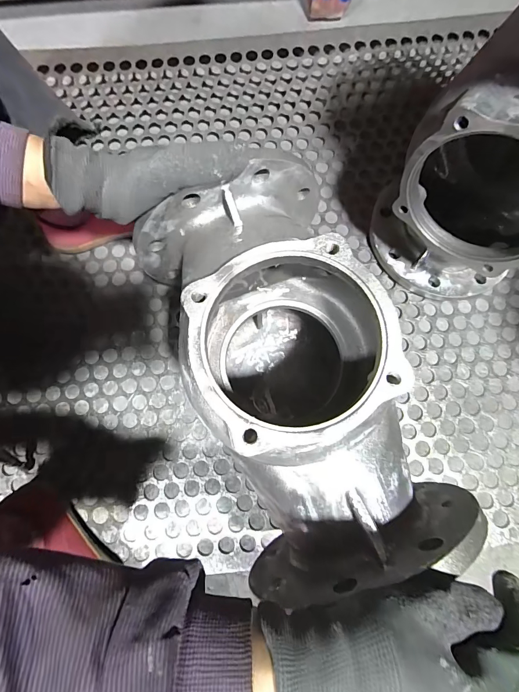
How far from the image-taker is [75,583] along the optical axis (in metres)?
0.19

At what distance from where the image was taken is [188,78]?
1.913 feet

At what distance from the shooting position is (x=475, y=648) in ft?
0.61

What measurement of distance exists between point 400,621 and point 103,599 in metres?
0.16

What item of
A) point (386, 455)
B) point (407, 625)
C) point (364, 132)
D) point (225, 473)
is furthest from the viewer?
point (364, 132)

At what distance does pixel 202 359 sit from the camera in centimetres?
25.9

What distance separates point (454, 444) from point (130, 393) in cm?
44.7

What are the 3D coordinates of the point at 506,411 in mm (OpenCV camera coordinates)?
(336, 89, 460)

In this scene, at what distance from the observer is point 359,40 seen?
591 mm

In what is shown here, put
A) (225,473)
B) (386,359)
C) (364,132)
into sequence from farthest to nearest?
1. (364,132)
2. (225,473)
3. (386,359)

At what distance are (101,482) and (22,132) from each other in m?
0.40

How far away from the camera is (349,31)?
59.0 cm

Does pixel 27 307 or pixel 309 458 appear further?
pixel 27 307

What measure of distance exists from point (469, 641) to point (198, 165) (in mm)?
361

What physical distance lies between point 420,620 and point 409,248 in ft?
1.46

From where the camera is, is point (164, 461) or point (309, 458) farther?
point (164, 461)

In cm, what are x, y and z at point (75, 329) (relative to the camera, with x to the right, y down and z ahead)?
(-27.2, -2.4, 50.0)

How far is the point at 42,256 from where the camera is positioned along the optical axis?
20.37 inches

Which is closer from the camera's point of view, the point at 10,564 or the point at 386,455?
the point at 10,564

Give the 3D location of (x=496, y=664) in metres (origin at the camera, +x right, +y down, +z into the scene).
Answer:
(0.125, 0.168, 0.179)

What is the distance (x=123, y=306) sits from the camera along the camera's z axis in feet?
1.63

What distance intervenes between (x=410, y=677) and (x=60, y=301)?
1.820ft

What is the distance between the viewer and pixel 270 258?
0.28 m
